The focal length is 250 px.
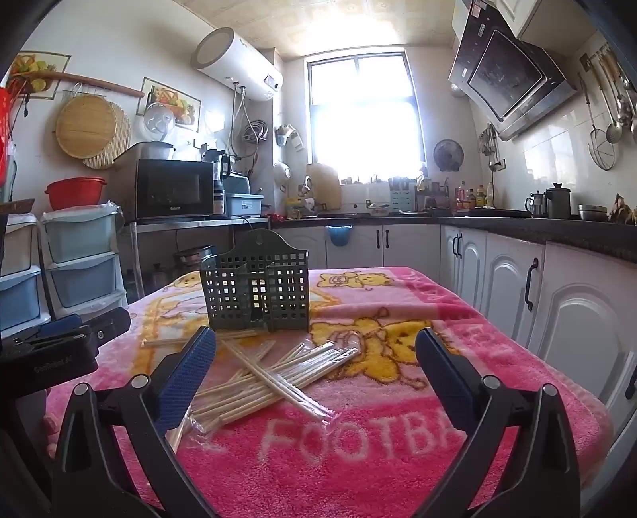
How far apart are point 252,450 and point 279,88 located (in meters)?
2.475

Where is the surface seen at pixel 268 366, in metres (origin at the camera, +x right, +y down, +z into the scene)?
(-0.058, 0.128, 0.277)

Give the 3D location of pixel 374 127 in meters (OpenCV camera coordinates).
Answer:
(0.582, -1.338, 2.125)

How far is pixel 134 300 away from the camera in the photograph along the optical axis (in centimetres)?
85.8

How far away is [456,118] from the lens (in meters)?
1.739

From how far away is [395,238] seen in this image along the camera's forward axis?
161.5cm

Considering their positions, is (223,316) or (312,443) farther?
(223,316)

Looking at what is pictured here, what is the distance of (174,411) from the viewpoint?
0.064 meters

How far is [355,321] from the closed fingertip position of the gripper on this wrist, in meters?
0.290

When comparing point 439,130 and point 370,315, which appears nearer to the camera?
point 370,315

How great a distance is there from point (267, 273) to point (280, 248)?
78 millimetres

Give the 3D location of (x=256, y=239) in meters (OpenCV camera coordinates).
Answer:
(-0.108, -0.040, 0.428)

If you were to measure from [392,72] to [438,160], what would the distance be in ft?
3.874

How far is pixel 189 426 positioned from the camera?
0.162m

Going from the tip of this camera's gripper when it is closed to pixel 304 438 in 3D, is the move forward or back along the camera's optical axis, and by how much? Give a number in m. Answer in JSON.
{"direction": "forward", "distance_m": 0.034}

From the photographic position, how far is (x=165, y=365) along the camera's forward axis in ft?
0.243

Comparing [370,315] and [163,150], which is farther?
[163,150]

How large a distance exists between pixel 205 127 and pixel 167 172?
3.152ft

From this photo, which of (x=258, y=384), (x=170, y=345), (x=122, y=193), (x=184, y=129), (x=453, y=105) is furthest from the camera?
(x=453, y=105)

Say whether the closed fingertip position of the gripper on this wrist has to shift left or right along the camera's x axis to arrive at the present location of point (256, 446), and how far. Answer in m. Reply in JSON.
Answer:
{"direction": "left", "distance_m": 0.049}

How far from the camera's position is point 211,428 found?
16.5 centimetres

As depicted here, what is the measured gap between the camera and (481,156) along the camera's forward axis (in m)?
1.683

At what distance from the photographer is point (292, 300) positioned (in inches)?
14.73

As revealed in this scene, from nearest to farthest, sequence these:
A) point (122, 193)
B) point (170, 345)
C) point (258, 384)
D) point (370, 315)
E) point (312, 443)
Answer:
point (312, 443) < point (258, 384) < point (170, 345) < point (370, 315) < point (122, 193)

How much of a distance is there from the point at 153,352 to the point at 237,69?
194.7cm

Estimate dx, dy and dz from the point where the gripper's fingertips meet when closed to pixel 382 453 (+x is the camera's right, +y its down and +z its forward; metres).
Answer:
(0.050, 0.110, 0.011)

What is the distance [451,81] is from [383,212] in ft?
4.003
